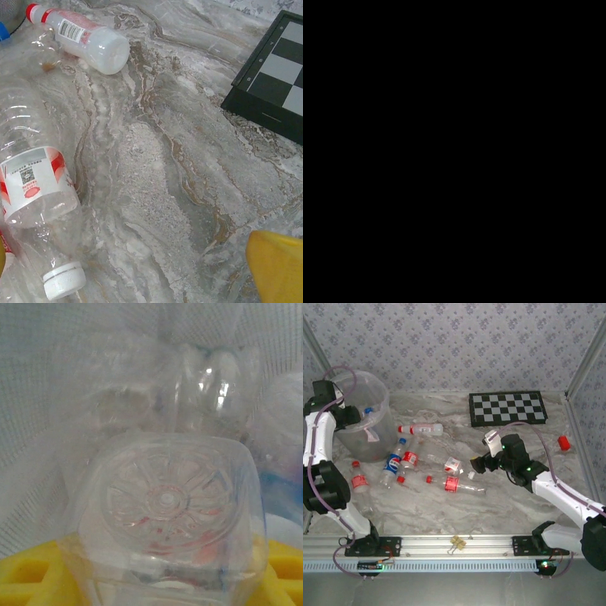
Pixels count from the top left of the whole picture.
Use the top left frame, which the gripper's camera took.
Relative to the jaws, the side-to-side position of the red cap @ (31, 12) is 146 mm left.
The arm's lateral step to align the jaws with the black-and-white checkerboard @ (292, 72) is 204 mm right.
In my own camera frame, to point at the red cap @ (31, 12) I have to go up.
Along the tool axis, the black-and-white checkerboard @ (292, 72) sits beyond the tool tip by 237 mm.
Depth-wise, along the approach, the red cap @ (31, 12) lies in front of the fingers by 376 mm.
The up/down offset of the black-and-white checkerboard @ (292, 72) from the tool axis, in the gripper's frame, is 33 mm up.
